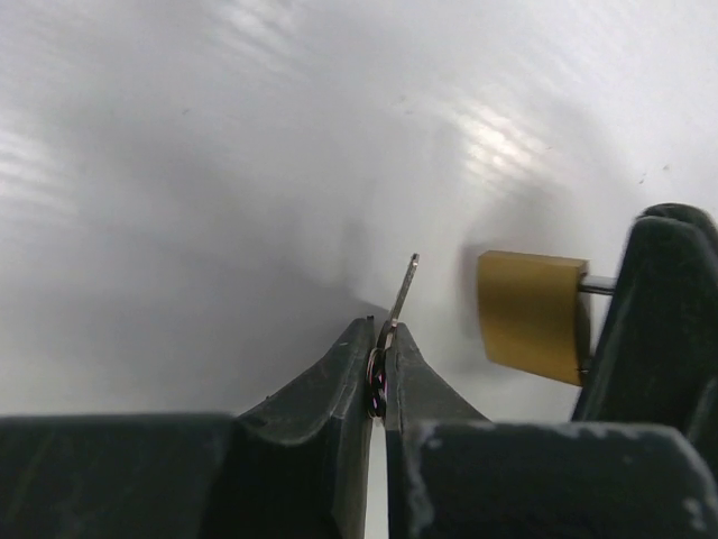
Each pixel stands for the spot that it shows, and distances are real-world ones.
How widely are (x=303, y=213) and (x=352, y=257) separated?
0.066 feet

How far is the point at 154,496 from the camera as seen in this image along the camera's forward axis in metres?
0.032

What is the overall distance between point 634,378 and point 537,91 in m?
0.084

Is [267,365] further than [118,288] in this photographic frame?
Yes

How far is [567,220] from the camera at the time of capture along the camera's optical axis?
0.538 feet

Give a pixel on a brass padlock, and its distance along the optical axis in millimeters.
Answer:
(532, 317), 129 millimeters

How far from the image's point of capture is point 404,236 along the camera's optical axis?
14.2 centimetres

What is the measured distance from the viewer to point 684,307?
96 mm

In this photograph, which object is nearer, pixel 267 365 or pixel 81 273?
pixel 81 273

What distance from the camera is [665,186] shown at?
6.96 inches

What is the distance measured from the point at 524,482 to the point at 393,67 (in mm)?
109

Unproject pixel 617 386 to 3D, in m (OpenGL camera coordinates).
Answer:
(0.062, -0.028, -0.111)

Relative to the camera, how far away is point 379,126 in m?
0.125

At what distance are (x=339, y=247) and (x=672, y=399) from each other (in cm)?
8.9

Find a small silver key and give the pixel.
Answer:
[403, 291]

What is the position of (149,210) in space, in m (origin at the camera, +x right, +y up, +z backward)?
(-0.047, 0.013, -0.114)

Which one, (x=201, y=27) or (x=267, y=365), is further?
(x=267, y=365)

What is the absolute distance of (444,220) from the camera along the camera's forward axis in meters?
0.145

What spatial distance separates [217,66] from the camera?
0.348ft
